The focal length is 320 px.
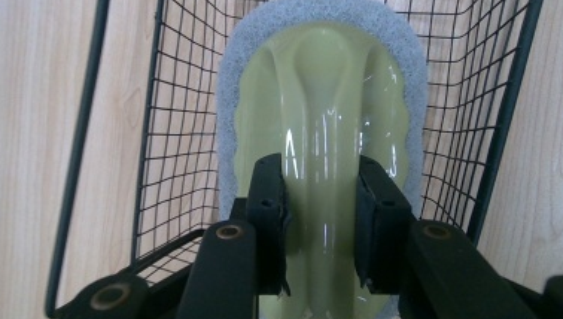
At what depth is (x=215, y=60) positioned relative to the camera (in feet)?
0.742

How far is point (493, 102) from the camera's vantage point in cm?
18.0

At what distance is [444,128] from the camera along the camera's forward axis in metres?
0.189

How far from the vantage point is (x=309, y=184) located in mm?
87

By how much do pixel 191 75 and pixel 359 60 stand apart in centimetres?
17.2

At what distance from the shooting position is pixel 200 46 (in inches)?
9.01

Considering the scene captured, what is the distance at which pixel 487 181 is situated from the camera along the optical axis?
0.357ft

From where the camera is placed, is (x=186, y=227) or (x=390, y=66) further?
(x=186, y=227)

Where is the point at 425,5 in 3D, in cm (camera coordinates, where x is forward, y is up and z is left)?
(18.6, 8.9, -8.3)

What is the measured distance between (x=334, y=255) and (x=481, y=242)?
0.146m

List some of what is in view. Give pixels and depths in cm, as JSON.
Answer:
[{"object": "scrubber", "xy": [323, 118], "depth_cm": 8.6}]

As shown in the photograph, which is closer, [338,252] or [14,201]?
[338,252]

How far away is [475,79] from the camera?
182 millimetres

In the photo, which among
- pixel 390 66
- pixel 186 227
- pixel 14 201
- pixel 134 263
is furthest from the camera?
pixel 14 201

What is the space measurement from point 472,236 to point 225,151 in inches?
3.85

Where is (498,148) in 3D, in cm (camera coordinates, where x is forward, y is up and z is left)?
(10.7, 0.4, -7.2)

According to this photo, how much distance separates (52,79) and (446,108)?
30.3 cm

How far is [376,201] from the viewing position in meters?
0.076
